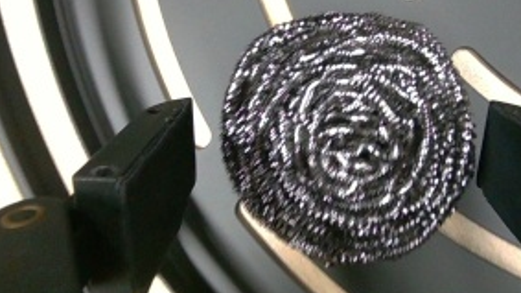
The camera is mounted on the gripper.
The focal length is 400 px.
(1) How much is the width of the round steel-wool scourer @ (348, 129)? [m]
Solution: Close to 0.056 m.
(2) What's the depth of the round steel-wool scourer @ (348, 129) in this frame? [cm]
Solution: That's 8.8 cm.
